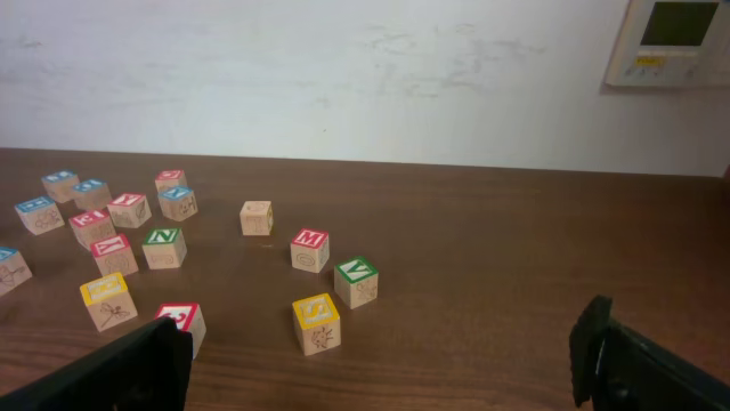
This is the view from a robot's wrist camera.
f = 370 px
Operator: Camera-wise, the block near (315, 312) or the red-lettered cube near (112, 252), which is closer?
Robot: the block
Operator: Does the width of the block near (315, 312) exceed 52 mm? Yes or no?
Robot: no
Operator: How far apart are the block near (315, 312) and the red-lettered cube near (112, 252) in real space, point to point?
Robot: ~214 mm
